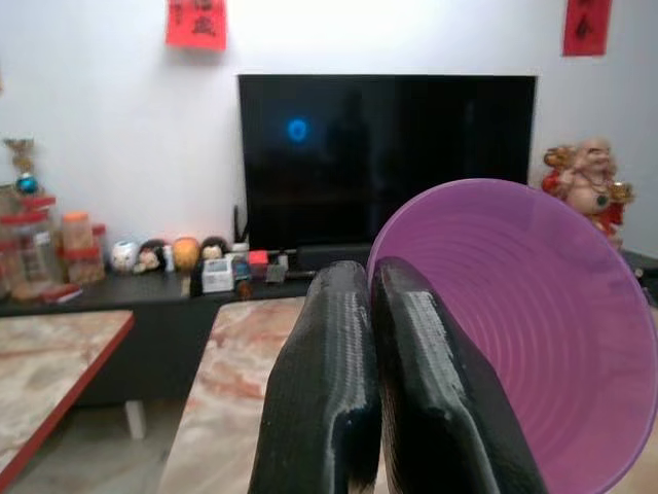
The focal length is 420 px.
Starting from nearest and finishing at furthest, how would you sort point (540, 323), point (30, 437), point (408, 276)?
point (408, 276) → point (540, 323) → point (30, 437)

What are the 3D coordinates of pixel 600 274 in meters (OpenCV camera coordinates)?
(0.073, 0.008, 0.113)

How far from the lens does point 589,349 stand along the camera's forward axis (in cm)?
11.5

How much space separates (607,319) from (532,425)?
0.116 ft

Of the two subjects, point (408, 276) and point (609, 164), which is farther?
point (609, 164)

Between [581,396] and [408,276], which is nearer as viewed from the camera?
[408,276]

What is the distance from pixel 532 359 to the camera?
13.2cm

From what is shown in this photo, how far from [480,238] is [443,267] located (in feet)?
0.055

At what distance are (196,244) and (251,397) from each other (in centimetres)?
115.5

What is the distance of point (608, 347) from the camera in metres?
0.110

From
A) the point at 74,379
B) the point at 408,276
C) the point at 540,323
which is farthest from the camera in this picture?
the point at 74,379

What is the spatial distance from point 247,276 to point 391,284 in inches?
48.90

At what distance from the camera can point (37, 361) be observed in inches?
23.25

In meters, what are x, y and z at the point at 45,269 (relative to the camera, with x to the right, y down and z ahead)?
(-0.902, 0.072, 1.324)

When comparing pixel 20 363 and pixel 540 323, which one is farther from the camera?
pixel 20 363

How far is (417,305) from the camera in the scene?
0.233 ft

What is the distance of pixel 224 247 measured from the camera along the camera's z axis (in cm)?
156.7

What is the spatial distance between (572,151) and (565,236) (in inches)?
67.22

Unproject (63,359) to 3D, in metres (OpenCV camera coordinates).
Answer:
(-0.381, 0.161, 0.596)

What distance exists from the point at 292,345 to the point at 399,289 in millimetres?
22

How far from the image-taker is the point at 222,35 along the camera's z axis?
143.4cm

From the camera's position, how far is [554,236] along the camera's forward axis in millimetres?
121

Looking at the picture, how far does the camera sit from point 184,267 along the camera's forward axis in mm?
1519
